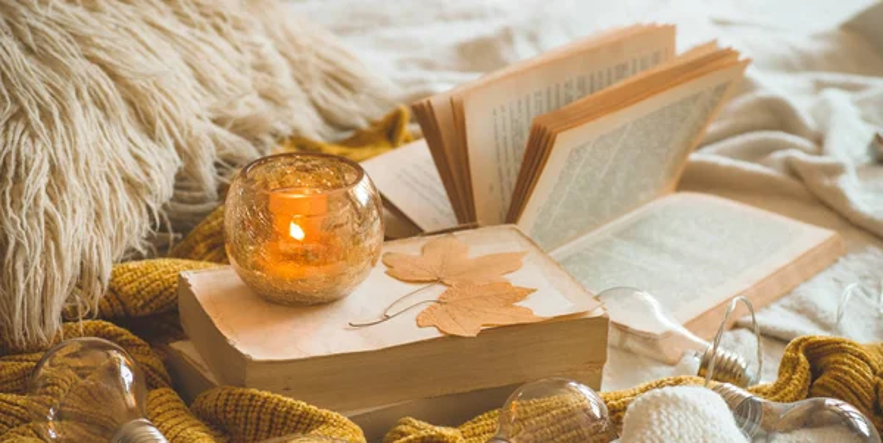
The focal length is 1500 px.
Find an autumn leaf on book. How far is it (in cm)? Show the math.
Position in the image: (462, 284)
Edges: (387, 273), (532, 292)
Apparent size = sqrt((532 - 387)^2 + (292 - 273)^2) = 146 px
True size ≈ 7.6 cm
Distance = focal length * true size / apparent size = 1500 * 7.6 / 146 = 78.1 cm
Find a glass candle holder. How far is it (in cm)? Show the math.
Position in the image: (302, 227)
Edges: (224, 224), (381, 230)
Apparent size = sqrt((381 - 224)^2 + (230 - 224)^2) = 157 px
True size ≈ 7.8 cm
Distance = focal length * true size / apparent size = 1500 * 7.8 / 157 = 74.5 cm
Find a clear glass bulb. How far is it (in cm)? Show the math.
Position in the image: (665, 336)
Edges: (598, 296), (752, 381)
Apparent size = sqrt((752 - 598)^2 + (381 - 296)^2) = 176 px
True size ≈ 9.7 cm
Distance = focal length * true size / apparent size = 1500 * 9.7 / 176 = 82.7 cm
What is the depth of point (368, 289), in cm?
77.8
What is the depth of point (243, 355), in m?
0.719
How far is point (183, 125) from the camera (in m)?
0.902
